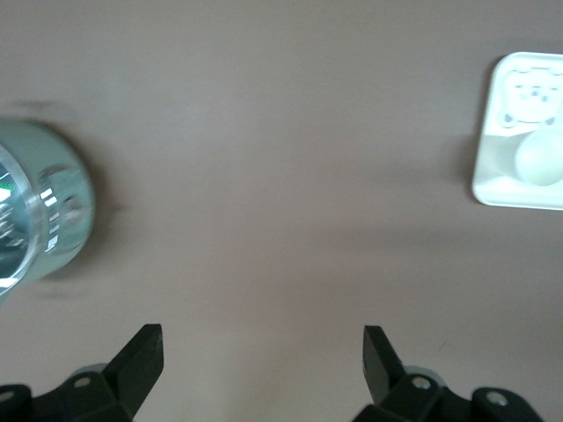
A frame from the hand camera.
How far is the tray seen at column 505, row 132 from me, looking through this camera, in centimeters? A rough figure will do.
51
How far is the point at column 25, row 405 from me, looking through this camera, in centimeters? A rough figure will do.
10
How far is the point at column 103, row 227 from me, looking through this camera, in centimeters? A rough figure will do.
56
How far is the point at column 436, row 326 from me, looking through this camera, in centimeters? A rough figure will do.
58
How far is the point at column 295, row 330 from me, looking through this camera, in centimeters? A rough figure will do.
59
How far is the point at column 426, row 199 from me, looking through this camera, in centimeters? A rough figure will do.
54
